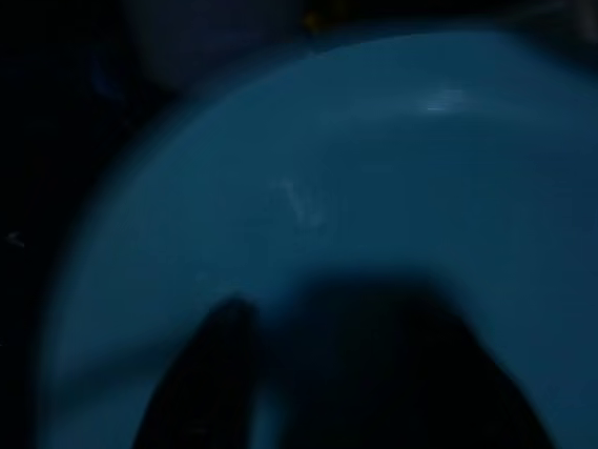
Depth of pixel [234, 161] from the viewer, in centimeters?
Pixel [234, 161] sits about 12 cm away.
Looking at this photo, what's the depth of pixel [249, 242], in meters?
Maybe 0.12 m.
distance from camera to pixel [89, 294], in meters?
Its depth is about 0.10 m.
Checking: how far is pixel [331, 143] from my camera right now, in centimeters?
Close to 12 cm.
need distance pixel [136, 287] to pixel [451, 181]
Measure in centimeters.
I'd say 9 cm.
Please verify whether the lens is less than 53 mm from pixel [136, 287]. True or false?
False.
